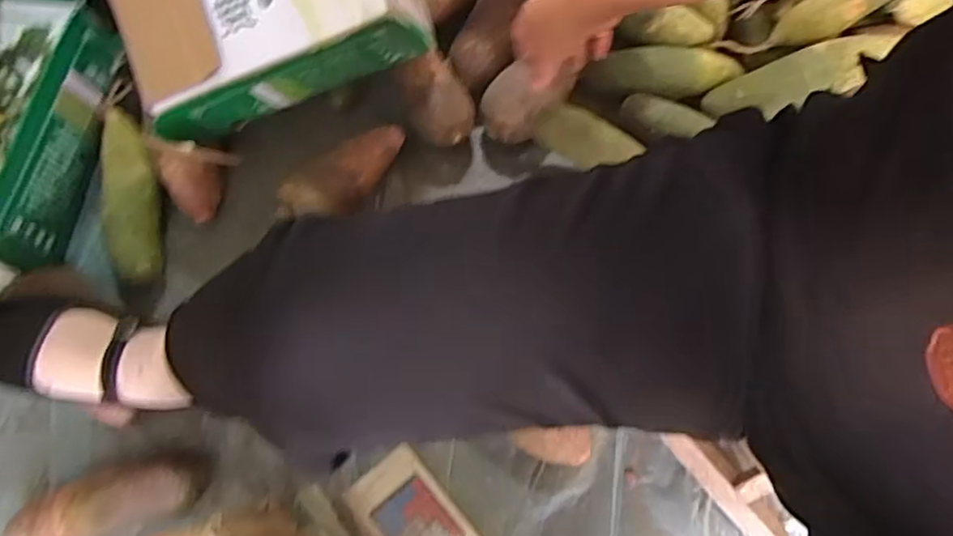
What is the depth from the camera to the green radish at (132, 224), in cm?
66.2
